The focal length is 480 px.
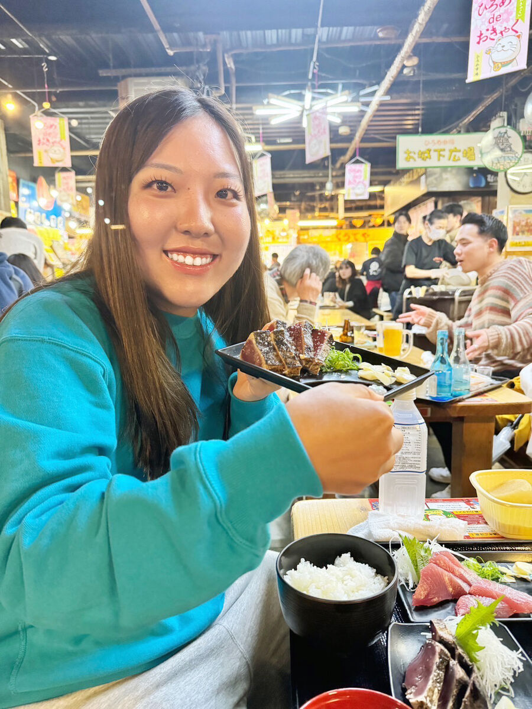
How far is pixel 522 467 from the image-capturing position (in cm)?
268

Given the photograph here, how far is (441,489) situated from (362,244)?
16.9 metres

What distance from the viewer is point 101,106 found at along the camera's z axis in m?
9.20

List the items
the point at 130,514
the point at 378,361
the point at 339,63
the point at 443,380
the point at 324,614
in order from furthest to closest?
the point at 339,63, the point at 443,380, the point at 378,361, the point at 324,614, the point at 130,514

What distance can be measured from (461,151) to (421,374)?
662 centimetres

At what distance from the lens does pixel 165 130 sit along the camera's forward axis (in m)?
1.01

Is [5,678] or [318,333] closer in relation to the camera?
[5,678]

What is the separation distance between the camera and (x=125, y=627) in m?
0.64

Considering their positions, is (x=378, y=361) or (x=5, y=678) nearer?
(x=5, y=678)

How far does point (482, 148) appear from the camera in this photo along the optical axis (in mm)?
6020

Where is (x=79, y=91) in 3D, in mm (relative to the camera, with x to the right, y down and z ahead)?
(-3395, -4783, 8680)

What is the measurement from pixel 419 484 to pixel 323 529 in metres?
0.32

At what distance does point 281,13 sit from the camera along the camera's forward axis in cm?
609

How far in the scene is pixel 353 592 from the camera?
2.84 ft

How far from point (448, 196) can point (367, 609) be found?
1128 cm

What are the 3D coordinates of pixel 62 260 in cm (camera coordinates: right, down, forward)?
(-387, -178, 907)

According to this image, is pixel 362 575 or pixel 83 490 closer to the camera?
pixel 83 490

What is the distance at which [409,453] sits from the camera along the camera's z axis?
1.37 meters

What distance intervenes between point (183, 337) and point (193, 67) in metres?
7.67

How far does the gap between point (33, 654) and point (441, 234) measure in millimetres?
7494

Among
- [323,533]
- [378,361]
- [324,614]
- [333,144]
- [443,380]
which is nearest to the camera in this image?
[324,614]

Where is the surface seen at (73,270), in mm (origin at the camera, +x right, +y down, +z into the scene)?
(-459, -200, 1134)

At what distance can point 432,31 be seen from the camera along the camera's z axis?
272 inches
